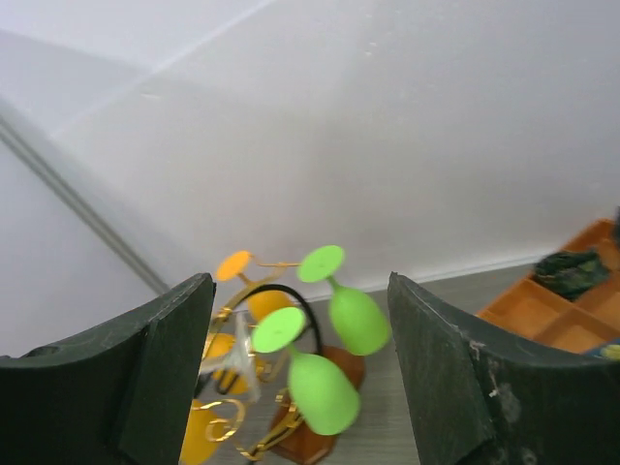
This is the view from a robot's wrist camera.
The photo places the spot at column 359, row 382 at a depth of 0.678 metres.
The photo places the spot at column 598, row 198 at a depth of 0.612 metres.
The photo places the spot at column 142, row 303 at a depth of 1.003 metres.
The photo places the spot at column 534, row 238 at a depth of 0.689 metres.
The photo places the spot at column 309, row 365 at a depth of 0.495 metres.
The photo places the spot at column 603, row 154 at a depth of 0.567 metres.
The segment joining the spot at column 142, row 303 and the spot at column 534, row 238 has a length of 0.920 metres.
